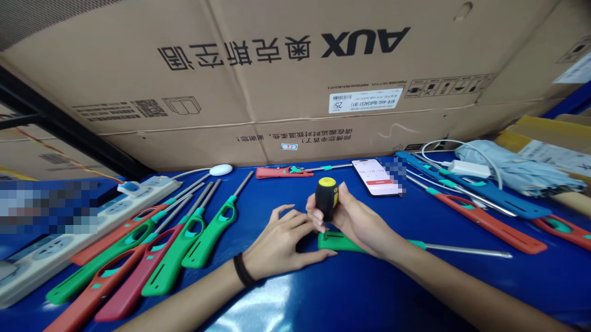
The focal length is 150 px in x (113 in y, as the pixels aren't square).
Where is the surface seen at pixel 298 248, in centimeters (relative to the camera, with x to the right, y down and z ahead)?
(-0.3, 17.3, 23.4)

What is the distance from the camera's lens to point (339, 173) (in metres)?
0.39

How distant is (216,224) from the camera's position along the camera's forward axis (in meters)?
0.27

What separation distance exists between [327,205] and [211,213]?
28.3 cm

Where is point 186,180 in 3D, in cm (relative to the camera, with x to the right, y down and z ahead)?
(-31.4, 5.3, 41.1)

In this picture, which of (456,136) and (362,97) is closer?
(362,97)

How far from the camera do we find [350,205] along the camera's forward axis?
156mm

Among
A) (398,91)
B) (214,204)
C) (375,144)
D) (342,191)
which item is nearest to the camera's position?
(342,191)

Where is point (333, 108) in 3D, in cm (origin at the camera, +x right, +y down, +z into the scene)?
(7.0, -16.1, 31.3)

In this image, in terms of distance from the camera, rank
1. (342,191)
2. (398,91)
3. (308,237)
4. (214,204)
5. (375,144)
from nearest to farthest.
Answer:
(342,191) → (308,237) → (398,91) → (214,204) → (375,144)

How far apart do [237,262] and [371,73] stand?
452 millimetres

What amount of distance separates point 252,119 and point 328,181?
27.4cm

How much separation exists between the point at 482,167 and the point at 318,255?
468mm

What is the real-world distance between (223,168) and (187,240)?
230 millimetres

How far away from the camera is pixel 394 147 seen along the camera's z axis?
438 mm

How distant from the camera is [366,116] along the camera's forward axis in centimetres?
33.6

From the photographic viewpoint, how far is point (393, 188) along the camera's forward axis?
32.9 centimetres

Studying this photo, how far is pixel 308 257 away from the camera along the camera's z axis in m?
0.21

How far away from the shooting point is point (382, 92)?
0.29 m

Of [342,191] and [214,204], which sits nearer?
[342,191]

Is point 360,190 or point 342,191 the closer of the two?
point 342,191

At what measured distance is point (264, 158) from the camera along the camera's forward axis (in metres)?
0.44

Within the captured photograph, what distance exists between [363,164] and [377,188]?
105 millimetres
